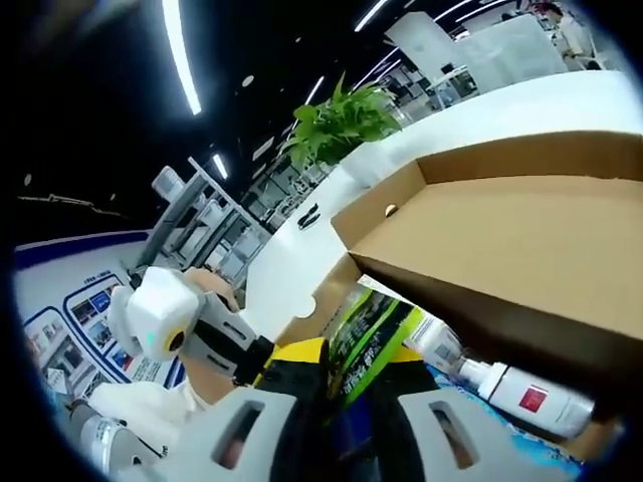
the point at 446,93 further than 160 cm from cam
(yes/no)
Answer: yes
the green plant at 337,121 further than 100 cm from cam
(yes/no)
Answer: no
the point at 397,149 further than 100 cm from cam
(yes/no)
Answer: no
